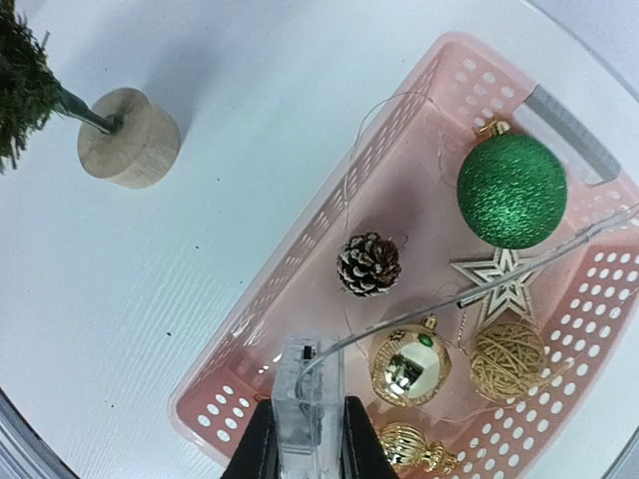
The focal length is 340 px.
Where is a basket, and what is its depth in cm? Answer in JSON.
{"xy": [395, 187], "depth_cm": 24.8}
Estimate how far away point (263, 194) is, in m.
0.258
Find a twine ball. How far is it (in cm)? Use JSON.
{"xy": [509, 361], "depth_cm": 18.9}
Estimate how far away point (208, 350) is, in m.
0.168
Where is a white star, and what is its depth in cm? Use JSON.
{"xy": [511, 296], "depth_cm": 23.2}
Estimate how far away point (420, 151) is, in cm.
24.8
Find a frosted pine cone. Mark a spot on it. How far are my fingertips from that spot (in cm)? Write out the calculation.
Where the fingertips would meet: pixel (310, 415), depth ≈ 9.3 cm
Frosted pine cone: pixel (369, 268), depth ≈ 21.0 cm
Forward = object depth - fingertip depth = 21.0 - 9.3 = 11.7 cm
Right of the fingertips ≈ 3.6 cm
Down from the fingertips ≈ -3.4 cm
Total distance = √(forward² + right² + down²) = √(11.7² + 3.6² + (-3.4)²) = 12.7 cm
